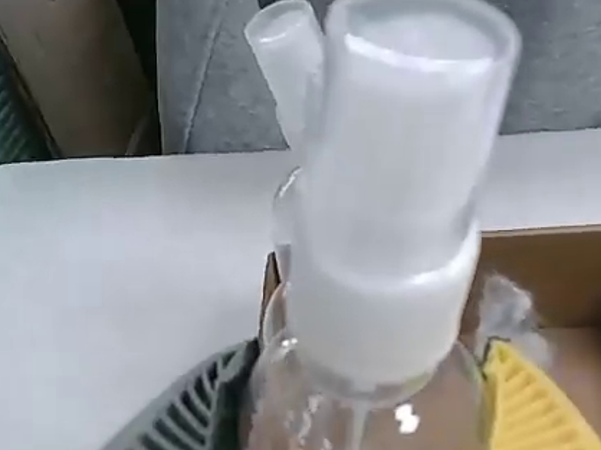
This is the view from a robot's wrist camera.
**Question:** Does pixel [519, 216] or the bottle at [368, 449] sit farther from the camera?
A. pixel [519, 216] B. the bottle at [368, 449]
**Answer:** A.

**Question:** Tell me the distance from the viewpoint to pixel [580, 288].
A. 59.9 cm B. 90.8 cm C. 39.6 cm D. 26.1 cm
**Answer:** D.

